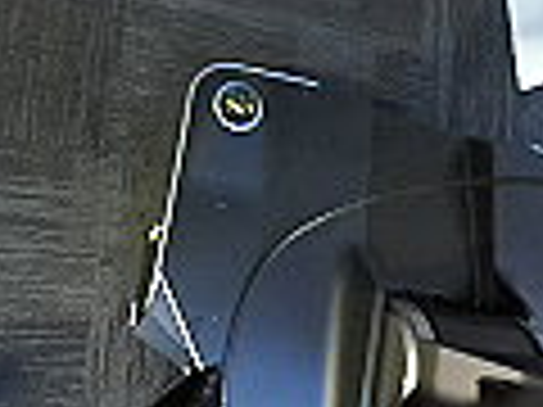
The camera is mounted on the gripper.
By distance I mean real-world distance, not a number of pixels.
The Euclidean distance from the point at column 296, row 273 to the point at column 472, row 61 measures 73cm.
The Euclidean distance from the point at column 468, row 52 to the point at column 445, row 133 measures 42cm.
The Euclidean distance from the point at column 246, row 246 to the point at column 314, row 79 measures 47cm.
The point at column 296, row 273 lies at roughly 44cm from the camera.
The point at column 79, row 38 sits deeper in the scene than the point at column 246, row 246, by 24cm.
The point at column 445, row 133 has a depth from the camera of 60cm.
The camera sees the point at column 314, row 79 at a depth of 79cm.
